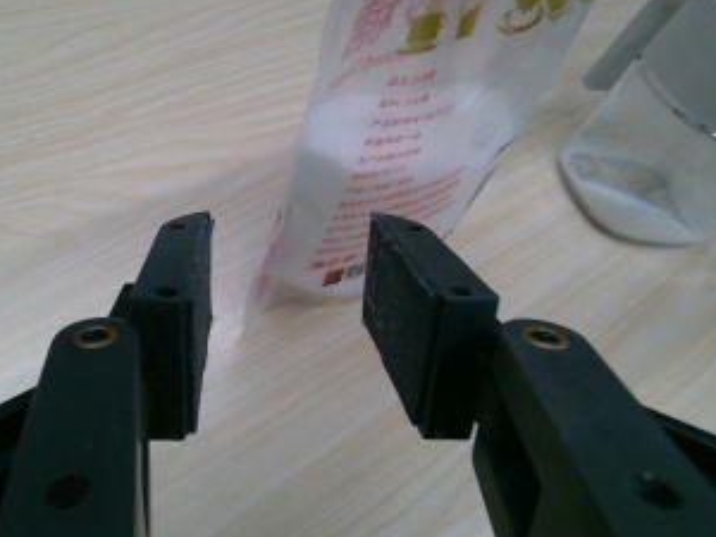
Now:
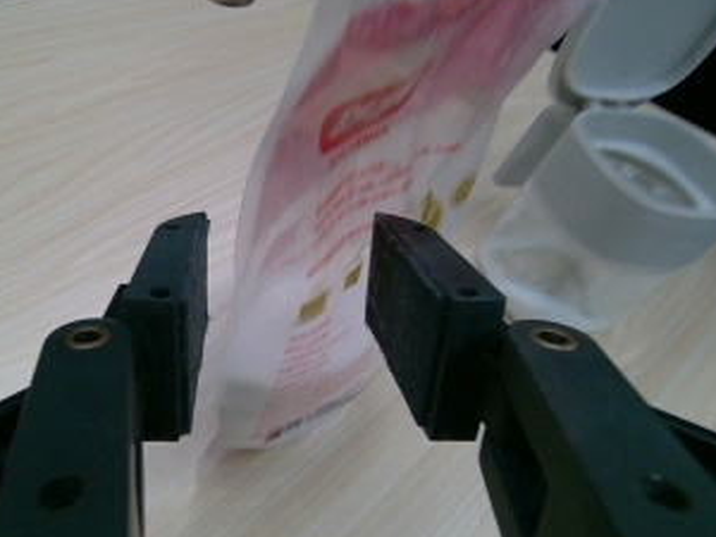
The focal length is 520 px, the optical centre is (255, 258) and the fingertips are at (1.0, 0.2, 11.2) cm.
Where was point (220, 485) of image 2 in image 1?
[268, 332]
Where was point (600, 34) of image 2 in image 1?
out of view
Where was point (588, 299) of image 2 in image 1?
[686, 207]
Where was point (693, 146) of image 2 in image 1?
out of view
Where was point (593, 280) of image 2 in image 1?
[693, 188]
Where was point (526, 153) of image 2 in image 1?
[625, 49]
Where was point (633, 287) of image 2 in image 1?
out of view
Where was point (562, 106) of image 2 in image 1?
out of view
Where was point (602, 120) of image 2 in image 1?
out of view
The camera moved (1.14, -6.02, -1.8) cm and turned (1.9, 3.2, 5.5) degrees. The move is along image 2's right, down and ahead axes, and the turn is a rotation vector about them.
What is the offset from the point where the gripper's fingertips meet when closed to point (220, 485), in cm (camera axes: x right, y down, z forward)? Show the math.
Same point in image 1: (268, 332)
Lens distortion: small
Corrected for the turn = (268, 332) rotated by (-1.9, -3.2, -5.5) degrees = (247, 349)
Disparity in y = 349 - 485 = -136 px
Pixels from centre = 349 - 258 = 91 px
Depth = (focal length × move down - pixels from centre × move ahead) / disparity = (520 × (-6.02) - 91 × (-1.8)) / (-136) = (-3130.4 - (-163.8)) / (-136) = -2966.6 / (-136) = 21.8 cm
Right of the camera = (x - centre x) × depth / focal length = (220 - 255) × 21.8 / 520 = -1.5 cm
Down from the camera = (y - centre y) × depth / focal length = (485 - 258) × 21.8 / 520 = 9.5 cm
From the fingertips = (right, down, depth) - fingertips = (-1.5, 9.5, 21.8) - (1.0, 0.2, 11.2) = (-2.5, 9.3, 10.6) cm
Between the fingers? no
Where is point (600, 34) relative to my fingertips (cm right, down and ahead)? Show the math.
Same point in image 1: out of view, so can't triangulate
Depth ≈ 24.3 cm
Right of the camera ≈ 16.3 cm
Down from the camera ≈ -10.6 cm
From the fingertips = (right, down, depth) - fingertips = (16.3, -10.6, 24.3) - (1.0, 0.2, 11.2) = (15.3, -10.8, 13.1) cm
Between the fingers? no
